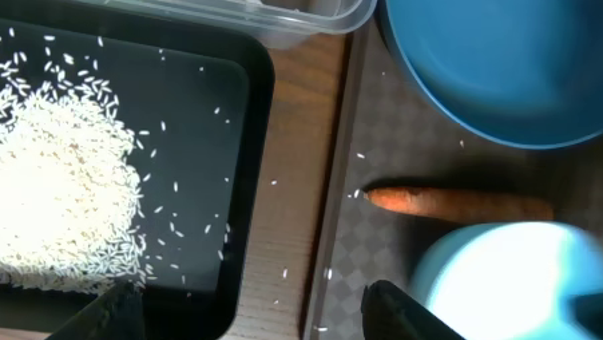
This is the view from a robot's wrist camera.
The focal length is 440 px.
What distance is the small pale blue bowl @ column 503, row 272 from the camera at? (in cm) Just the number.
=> 27.4
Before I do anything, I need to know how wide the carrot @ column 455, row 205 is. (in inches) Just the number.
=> 0.9
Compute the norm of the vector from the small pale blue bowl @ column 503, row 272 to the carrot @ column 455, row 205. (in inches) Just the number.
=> 2.0
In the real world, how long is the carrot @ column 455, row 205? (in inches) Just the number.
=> 5.0
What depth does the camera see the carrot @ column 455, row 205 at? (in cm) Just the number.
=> 29.1
